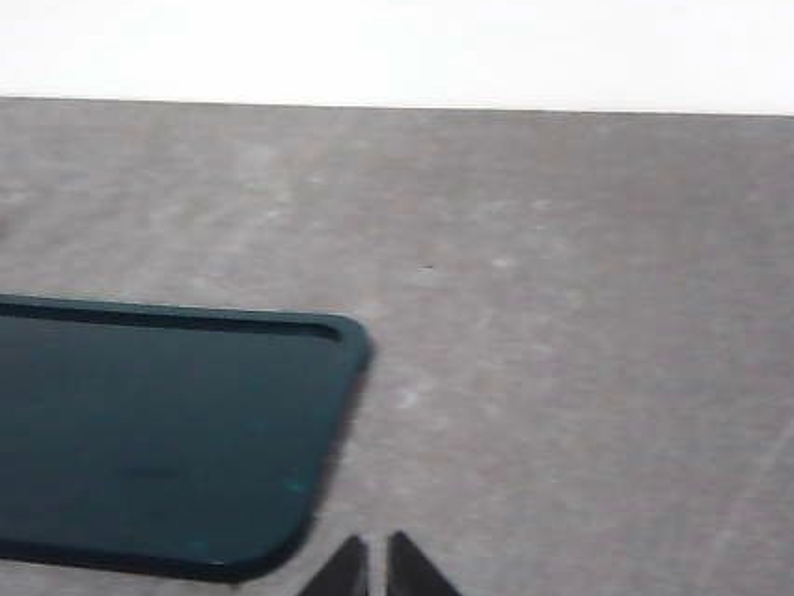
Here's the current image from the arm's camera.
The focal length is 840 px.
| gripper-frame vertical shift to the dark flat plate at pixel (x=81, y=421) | down: 76 mm |
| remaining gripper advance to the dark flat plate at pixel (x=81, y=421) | 209 mm |
